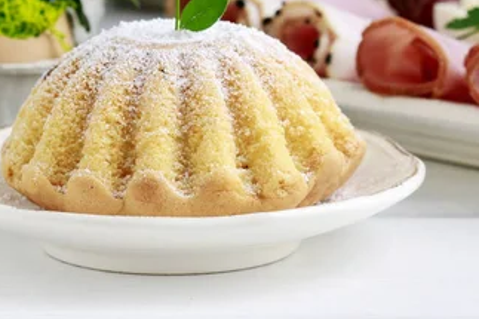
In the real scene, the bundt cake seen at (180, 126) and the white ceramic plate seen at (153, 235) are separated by 52 millimetres, point to point.
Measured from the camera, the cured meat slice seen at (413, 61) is 1063 millimetres away.
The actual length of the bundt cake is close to 131 millimetres.
